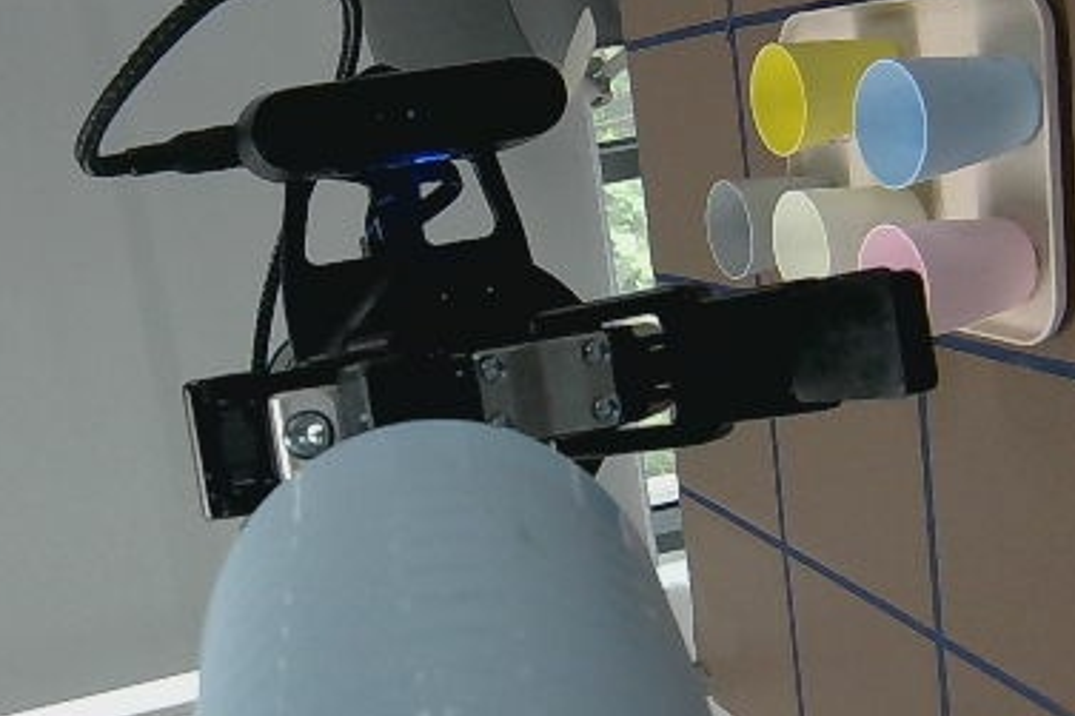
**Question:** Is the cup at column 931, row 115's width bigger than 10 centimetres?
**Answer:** No.

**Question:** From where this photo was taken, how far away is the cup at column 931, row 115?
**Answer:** From the viewpoint of this photo, the cup at column 931, row 115 is 74.8 centimetres away.

